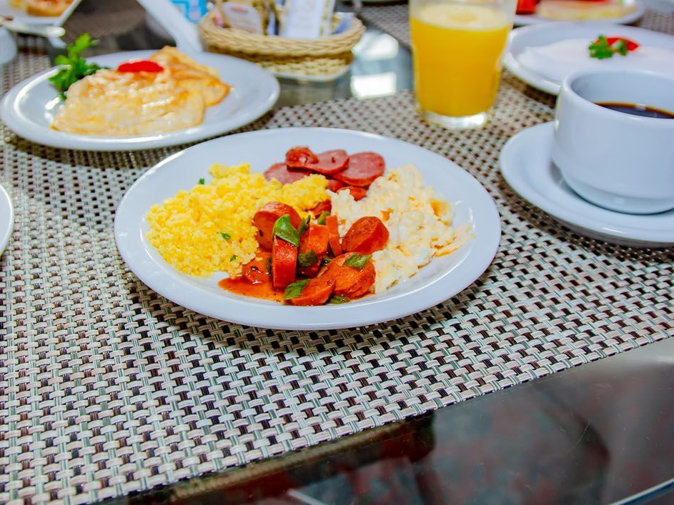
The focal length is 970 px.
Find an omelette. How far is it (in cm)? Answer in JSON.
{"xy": [142, 98], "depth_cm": 69.1}
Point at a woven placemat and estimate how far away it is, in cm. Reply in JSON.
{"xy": [651, 21], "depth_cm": 96.2}
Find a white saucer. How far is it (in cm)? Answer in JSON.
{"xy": [625, 227], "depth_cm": 55.5}
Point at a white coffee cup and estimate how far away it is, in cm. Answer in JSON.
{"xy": [644, 143], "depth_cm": 55.1}
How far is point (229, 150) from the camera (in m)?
0.637
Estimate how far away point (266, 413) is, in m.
0.465
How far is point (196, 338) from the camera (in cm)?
50.8
